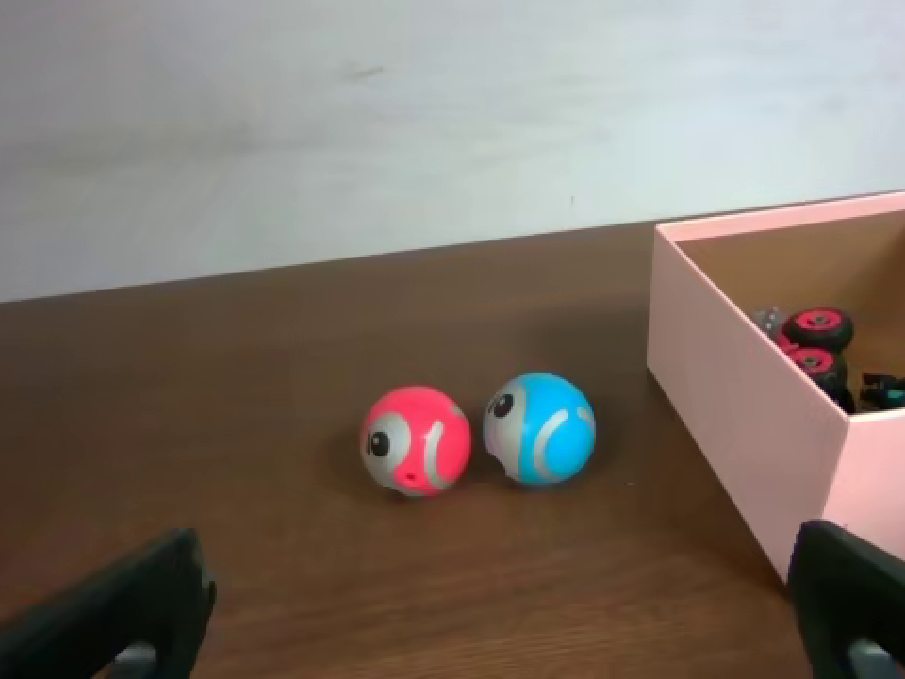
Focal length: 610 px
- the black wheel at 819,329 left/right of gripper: right
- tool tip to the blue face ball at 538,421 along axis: 7in
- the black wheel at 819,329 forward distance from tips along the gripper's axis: 9in
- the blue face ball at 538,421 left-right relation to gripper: right
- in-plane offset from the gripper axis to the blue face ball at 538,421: 1in to the right; 4in down
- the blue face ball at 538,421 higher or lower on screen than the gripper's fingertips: higher
